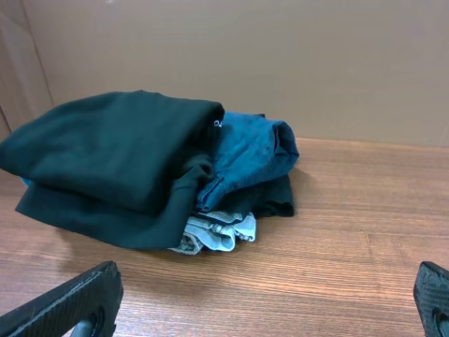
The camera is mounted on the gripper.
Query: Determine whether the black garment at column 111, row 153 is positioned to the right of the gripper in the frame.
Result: no
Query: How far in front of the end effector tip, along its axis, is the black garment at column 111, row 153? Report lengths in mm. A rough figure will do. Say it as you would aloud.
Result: two hundred twelve millimetres
